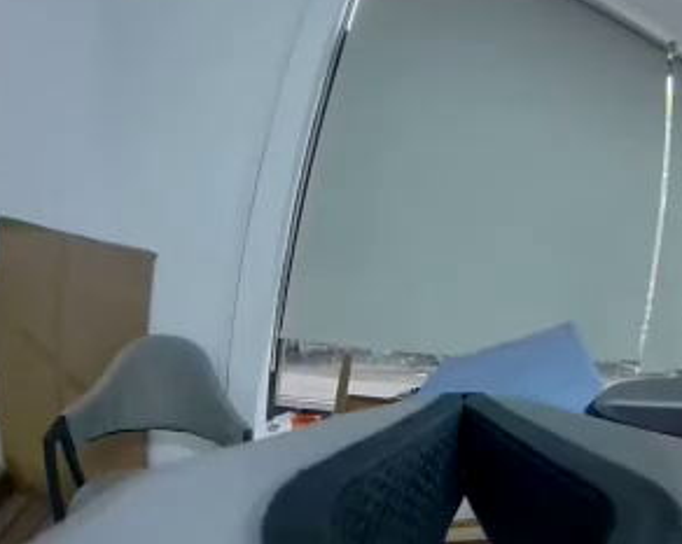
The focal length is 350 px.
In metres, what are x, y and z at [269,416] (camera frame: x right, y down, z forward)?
(-0.292, 0.558, 1.397)

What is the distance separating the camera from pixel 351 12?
3.924 ft

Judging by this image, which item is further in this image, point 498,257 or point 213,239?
point 498,257

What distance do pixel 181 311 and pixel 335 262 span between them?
539 mm

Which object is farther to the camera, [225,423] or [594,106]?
[594,106]

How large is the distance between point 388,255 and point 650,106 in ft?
5.20

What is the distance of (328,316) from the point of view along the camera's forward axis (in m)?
1.35

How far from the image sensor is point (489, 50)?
1.20 meters

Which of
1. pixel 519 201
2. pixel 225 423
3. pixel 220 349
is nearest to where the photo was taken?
pixel 225 423

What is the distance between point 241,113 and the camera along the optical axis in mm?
1076

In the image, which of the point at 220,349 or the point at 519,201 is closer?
the point at 220,349

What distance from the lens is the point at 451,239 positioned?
4.295 feet

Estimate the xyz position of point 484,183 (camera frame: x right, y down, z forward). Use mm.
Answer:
(555, -352, 1278)

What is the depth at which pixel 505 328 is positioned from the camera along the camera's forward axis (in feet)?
4.43

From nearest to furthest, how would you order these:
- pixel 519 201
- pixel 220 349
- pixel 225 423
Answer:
1. pixel 225 423
2. pixel 220 349
3. pixel 519 201

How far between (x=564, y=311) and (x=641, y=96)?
3.990 ft

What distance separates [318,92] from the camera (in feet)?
3.92

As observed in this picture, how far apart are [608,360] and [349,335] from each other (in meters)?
1.25

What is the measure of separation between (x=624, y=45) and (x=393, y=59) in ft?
4.13

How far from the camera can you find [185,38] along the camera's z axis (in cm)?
104.0

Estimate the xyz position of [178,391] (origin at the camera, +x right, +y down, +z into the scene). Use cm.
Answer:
(-49.2, 35.2, 106.8)

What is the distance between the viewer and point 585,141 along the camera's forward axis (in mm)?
1244

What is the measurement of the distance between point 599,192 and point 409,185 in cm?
90.1
